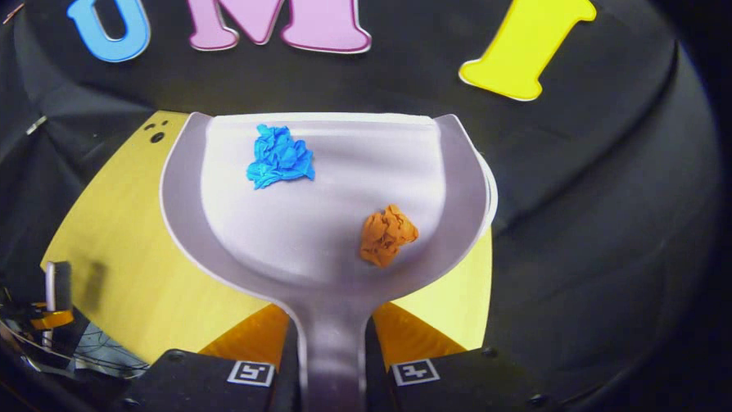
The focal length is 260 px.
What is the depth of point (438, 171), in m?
0.165
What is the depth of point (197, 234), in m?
0.133
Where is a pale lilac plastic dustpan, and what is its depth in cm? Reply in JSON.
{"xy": [328, 227], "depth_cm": 15.5}
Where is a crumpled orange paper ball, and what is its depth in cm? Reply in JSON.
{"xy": [386, 235], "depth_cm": 15.2}
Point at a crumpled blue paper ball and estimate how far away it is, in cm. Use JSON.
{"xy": [279, 156], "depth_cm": 16.8}
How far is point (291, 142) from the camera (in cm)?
17.2
